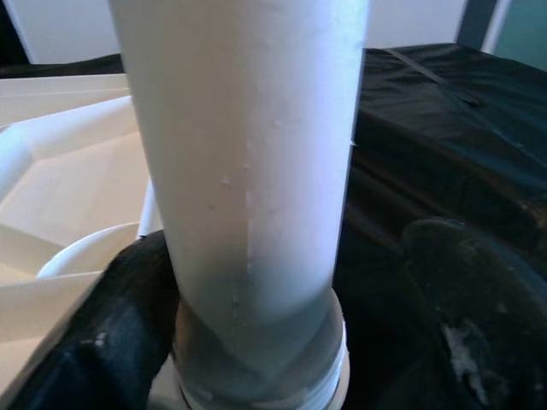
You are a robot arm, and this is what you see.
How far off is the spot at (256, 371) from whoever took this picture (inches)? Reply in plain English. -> Roughly 3.0 in.
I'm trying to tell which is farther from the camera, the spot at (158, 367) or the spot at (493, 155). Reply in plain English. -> That would be the spot at (493, 155).
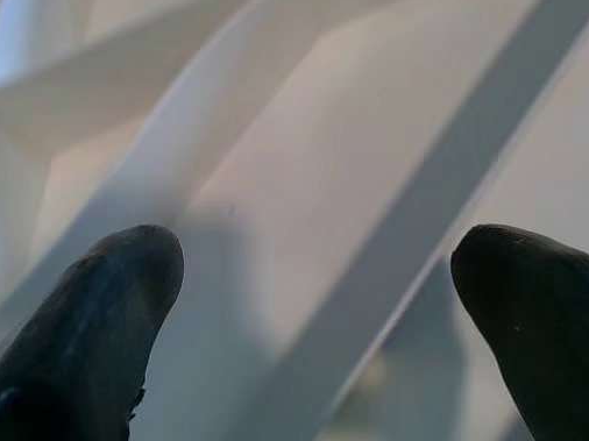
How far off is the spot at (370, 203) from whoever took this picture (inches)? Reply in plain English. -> Roughly 5.1 in.
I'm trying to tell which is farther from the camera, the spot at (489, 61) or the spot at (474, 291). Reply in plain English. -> That would be the spot at (489, 61).
